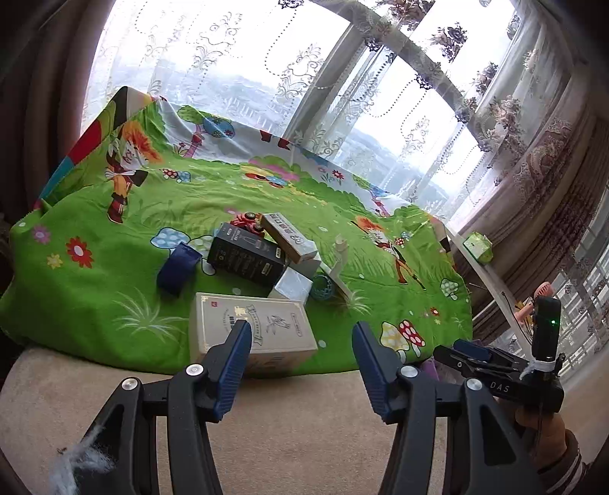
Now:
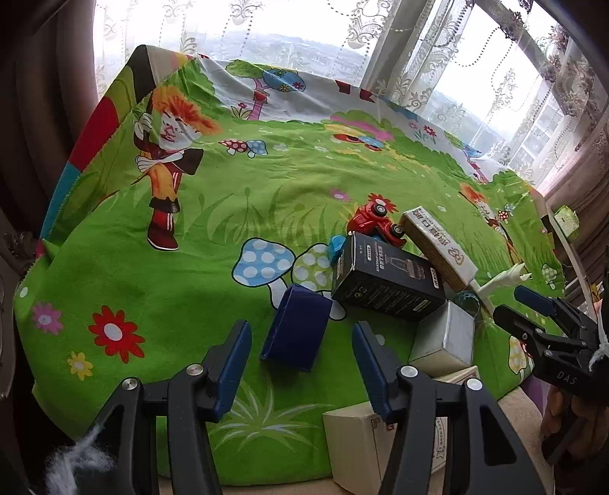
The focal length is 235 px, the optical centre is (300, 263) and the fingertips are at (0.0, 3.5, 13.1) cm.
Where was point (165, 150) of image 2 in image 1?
[123, 168]
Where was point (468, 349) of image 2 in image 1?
[299, 295]
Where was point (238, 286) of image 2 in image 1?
[152, 246]
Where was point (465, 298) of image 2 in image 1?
[317, 277]
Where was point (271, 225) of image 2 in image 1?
[180, 222]
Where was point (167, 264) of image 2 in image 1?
[115, 228]
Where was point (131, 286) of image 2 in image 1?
[93, 233]
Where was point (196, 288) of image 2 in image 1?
[128, 242]
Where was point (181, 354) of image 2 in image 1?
[112, 272]
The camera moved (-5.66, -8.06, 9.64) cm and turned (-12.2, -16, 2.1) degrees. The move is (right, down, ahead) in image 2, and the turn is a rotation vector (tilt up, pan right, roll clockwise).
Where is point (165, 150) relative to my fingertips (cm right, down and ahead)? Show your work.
Same point in image 1: (123, 168)
Lens distortion: too large to triangulate
Depth by eye: about 22.3 cm
Right of the camera: about -16.0 cm
Down from the camera: about -13.5 cm
From the fingertips = (right, down, depth) - fingertips = (-16.0, -13.5, 22.3) - (0.0, 3.5, 13.1) = (-16.0, -17.0, 9.2) cm
Would closing now pinch that exact spot? no
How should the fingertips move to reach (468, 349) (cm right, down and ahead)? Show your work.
Same point in image 1: (299, 295)
Lens distortion: too large to triangulate
Depth by eye: about 13.1 cm
Right of the camera: about 12.3 cm
Down from the camera: about 6.3 cm
From the fingertips = (right, down, depth) - fingertips = (12.3, 6.3, 13.1) - (0.0, 3.5, 13.1) = (12.3, 2.8, 0.0) cm
Would closing now pinch that exact spot? no
